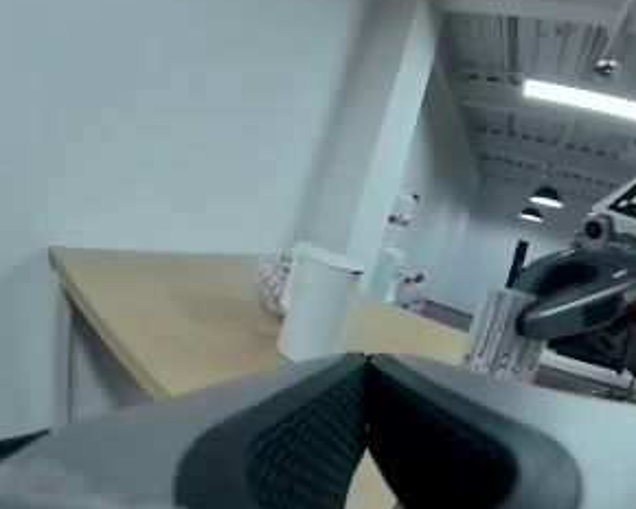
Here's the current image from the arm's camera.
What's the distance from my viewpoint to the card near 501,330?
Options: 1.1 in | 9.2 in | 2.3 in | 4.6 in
9.2 in
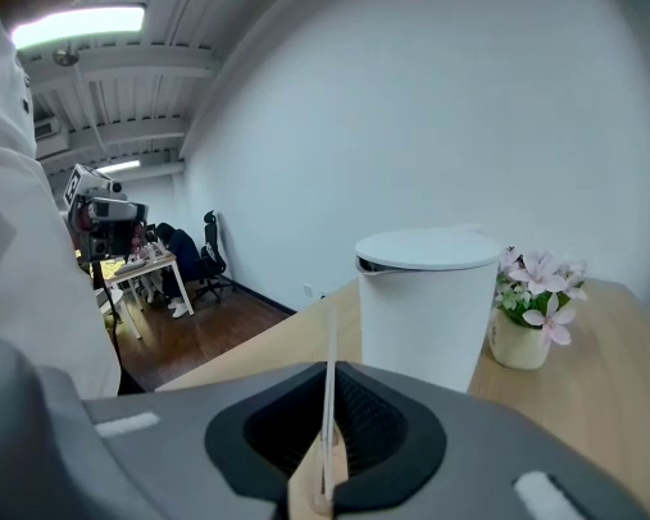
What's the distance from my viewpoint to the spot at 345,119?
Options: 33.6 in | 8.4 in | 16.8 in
33.6 in
